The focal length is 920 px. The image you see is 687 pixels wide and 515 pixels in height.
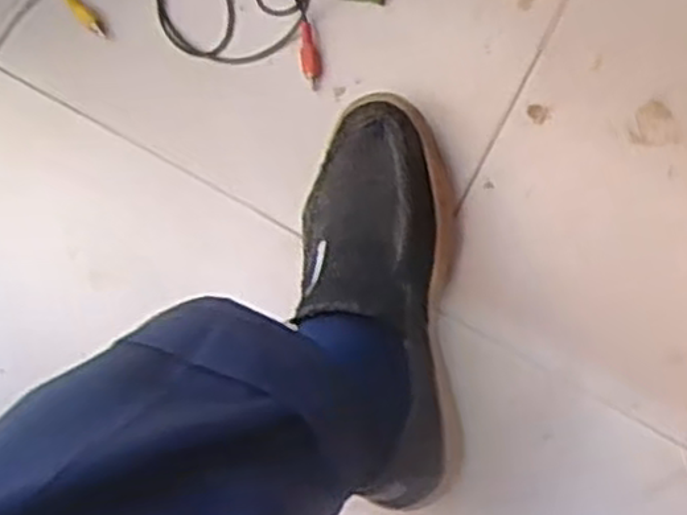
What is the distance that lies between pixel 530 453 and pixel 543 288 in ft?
0.368

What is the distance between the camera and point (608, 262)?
59.6 cm

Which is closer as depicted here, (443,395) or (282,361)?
(282,361)

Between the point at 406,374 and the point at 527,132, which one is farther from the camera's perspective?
the point at 527,132

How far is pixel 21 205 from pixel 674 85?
468 mm

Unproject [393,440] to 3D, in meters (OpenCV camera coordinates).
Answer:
(0.029, 0.106, 0.533)

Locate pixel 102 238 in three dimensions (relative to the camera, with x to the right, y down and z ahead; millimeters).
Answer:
(-169, -13, 686)

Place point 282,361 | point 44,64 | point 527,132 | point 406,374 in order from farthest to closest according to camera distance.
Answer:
point 44,64, point 527,132, point 406,374, point 282,361

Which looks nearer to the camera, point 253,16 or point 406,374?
point 406,374

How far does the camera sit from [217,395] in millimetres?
430

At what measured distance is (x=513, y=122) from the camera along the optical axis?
60.8 cm

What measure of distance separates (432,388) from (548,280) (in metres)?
0.107

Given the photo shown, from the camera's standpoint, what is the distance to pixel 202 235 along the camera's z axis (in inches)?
25.99

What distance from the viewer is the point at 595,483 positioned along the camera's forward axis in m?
0.593

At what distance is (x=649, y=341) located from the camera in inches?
23.20

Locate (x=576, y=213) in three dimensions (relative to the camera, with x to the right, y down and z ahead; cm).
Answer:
(15.5, -3.0, 60.0)

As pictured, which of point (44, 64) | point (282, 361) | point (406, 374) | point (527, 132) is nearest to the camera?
point (282, 361)

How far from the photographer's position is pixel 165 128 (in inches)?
26.11

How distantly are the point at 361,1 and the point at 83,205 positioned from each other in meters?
0.244

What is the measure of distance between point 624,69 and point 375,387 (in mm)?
267

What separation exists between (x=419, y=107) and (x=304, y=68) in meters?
0.082

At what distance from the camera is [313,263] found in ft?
1.917

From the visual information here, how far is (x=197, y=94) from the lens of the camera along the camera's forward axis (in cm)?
65.5
